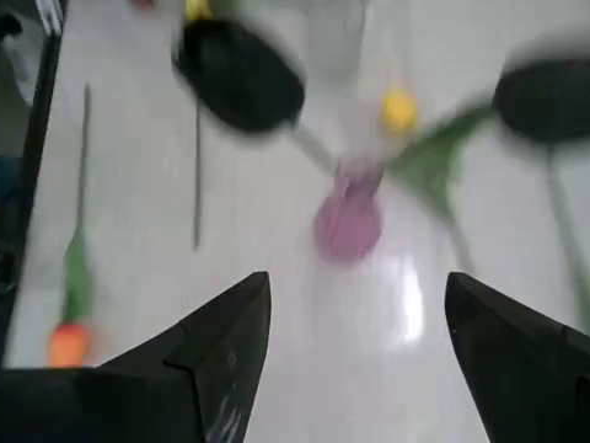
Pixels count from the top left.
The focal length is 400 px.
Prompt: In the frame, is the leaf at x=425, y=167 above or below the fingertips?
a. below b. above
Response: b

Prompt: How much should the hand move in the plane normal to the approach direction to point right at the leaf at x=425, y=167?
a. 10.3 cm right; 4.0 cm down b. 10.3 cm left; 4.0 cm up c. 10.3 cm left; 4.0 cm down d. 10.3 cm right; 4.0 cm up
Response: a

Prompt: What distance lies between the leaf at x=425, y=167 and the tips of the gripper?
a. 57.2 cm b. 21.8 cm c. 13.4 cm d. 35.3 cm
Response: d

